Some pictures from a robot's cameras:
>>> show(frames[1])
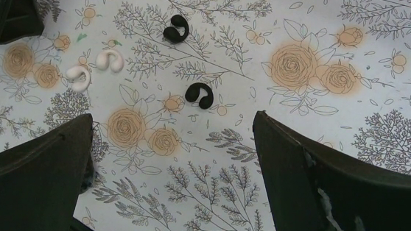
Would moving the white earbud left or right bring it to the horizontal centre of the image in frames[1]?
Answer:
Right.
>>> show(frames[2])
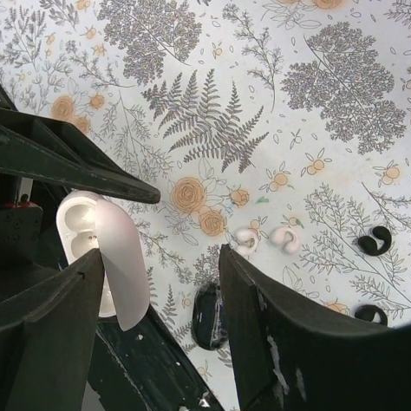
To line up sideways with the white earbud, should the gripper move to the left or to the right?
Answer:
Right.
